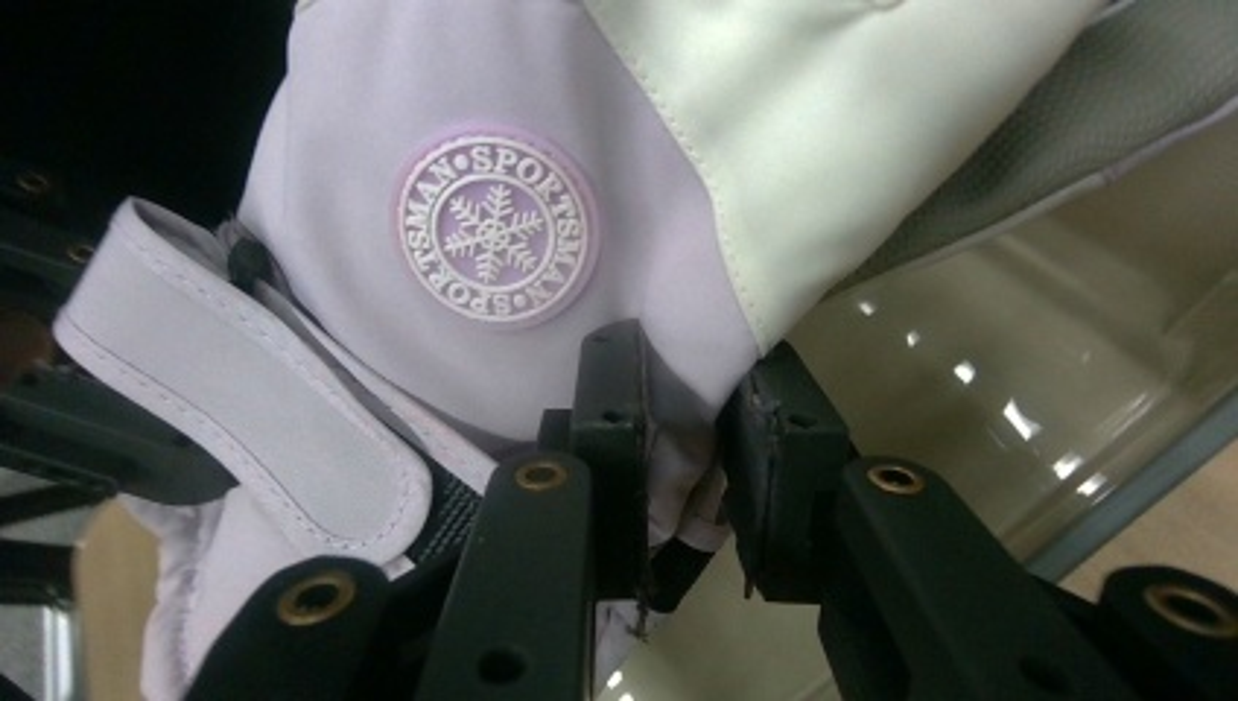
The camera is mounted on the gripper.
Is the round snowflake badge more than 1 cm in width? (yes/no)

yes

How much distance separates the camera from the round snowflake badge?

roughly 9.0 cm

